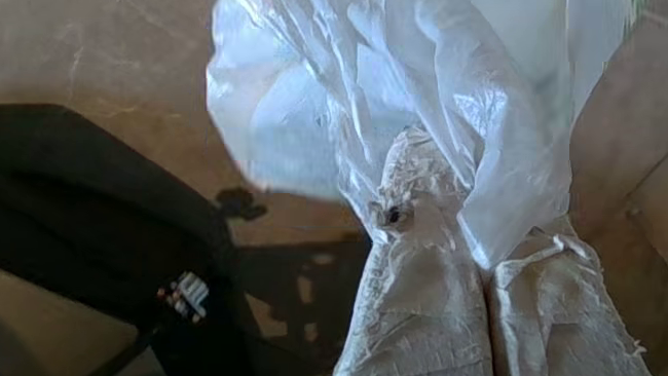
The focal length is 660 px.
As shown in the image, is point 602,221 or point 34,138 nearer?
point 34,138

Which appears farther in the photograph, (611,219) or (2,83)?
(611,219)

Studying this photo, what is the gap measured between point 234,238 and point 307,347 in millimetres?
176

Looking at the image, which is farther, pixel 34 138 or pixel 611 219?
pixel 611 219

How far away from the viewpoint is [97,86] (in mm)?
637

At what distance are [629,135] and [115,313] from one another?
0.540m

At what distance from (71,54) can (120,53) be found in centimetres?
4.3

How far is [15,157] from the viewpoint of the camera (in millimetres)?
667

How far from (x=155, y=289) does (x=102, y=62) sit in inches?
9.74

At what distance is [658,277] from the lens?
0.789 m

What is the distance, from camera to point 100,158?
672 millimetres

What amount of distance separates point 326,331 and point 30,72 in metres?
0.417

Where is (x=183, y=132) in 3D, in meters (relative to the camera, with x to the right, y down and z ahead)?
(-0.144, -0.055, 0.664)

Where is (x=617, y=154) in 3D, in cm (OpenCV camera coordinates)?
(31.2, -3.7, 70.6)

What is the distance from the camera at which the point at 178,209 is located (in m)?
0.705

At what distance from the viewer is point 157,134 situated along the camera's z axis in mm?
663

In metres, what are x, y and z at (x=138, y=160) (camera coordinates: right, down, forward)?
(-0.190, -0.027, 0.676)

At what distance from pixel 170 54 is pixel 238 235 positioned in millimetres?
205

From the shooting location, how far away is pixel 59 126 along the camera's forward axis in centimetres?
65.5

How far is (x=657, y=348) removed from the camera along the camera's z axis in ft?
2.818

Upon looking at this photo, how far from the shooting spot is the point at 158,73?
0.633 metres
